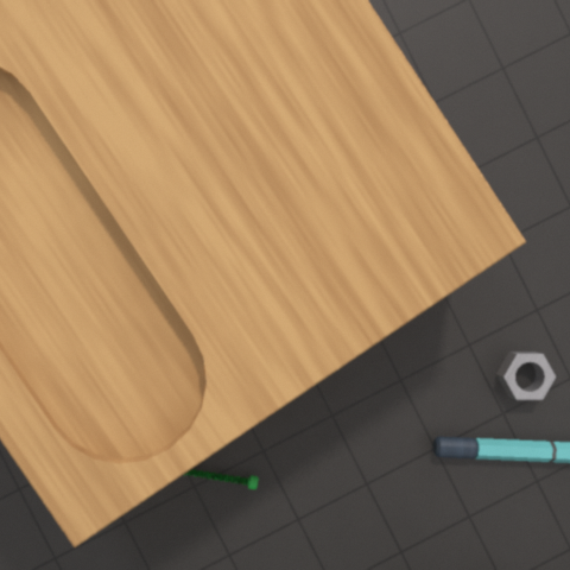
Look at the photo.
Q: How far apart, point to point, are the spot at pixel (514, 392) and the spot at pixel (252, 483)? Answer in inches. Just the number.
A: 3.8
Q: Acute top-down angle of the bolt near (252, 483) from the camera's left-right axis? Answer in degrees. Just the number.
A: 10
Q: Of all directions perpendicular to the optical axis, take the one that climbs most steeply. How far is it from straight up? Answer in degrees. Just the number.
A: 83
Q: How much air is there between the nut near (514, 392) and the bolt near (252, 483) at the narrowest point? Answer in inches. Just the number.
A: 3.7
